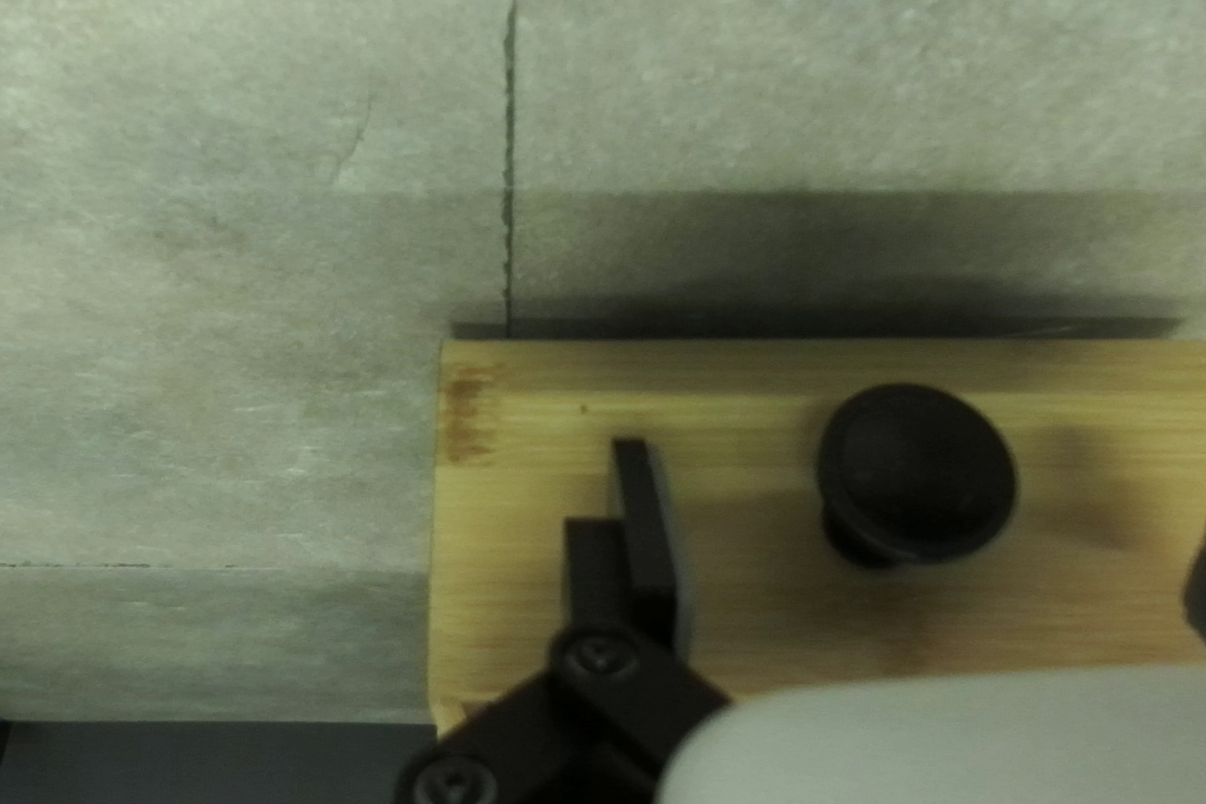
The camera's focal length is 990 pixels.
Query: Could you tell me whether the round black knob would fit into a gap 2 cm wide? True or false?
Result: False
Query: How far is the round black knob from where the picture was taken in cm?
Result: 16.3 cm
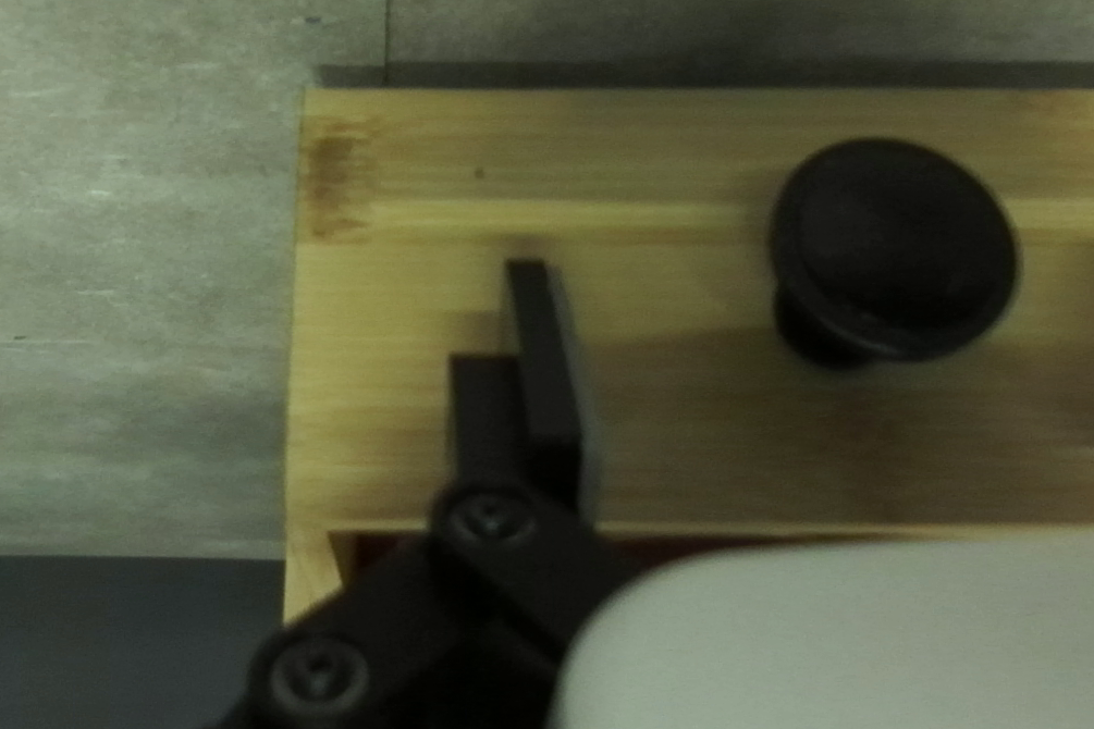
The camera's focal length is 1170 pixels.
Query: Could you tell me whether the black knob would fit into a gap 8 cm wide? True or false?
Result: True
Query: How far is the black knob from where the picture was taken in cm?
Result: 15.8 cm
